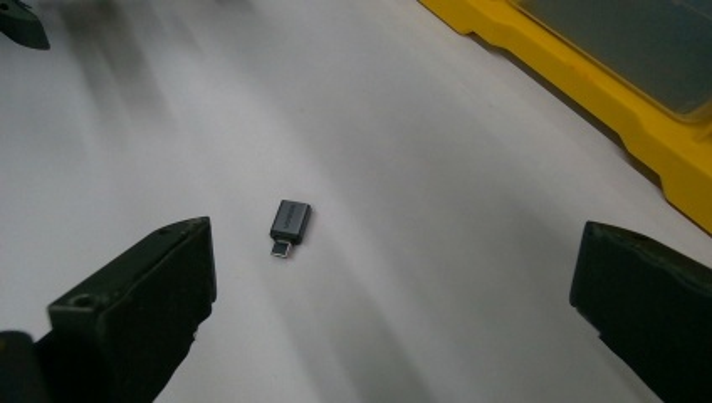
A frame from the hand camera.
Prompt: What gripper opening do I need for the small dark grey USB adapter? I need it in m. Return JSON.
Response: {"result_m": 0.015}

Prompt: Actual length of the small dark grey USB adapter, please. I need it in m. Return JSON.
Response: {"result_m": 0.026}

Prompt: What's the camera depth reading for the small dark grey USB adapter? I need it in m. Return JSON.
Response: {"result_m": 0.165}

